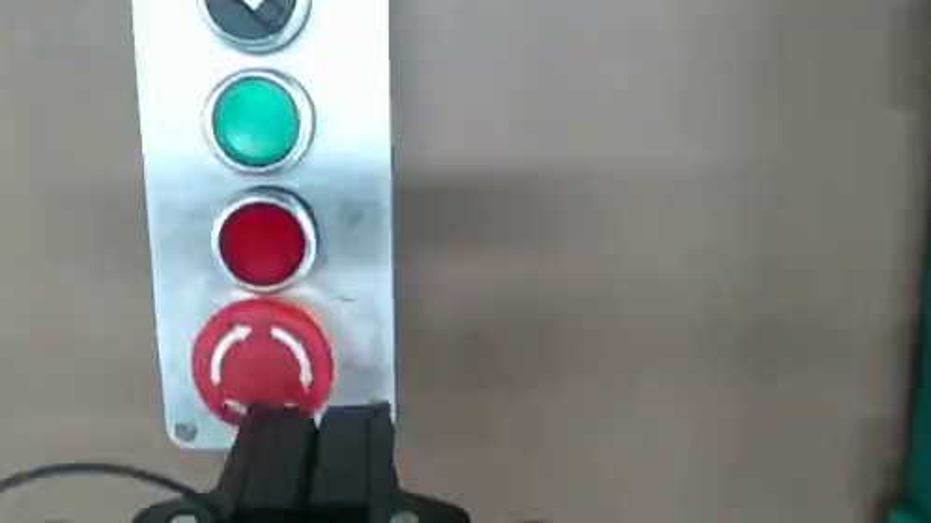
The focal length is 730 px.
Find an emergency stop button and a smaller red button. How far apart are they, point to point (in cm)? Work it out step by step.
Emergency stop button: at (260, 353), depth ≈ 19.3 cm
Smaller red button: at (266, 238), depth ≈ 19.5 cm
Gap in the image plane ≈ 3.1 cm
Depth gap = 19.5 − 19.3 = 0.2 cm
Total distance = √(gap in the image plane² + depth gap²) = √(3.1² + 0.2²) = 3.1 cm
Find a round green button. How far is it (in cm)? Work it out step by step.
Position in the image: (257, 120)
Edges: (234, 81), (275, 162)
Size in the image = √((275 − 234)² + (162 − 81)²) = 91 px
Physical size ≈ 2.4 cm
Depth = focal length × physical size ÷ size in the image = 730 × 2.4 ÷ 91 = 19.3 cm
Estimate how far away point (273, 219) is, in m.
0.19
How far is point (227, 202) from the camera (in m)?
0.20
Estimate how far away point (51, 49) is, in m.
0.27
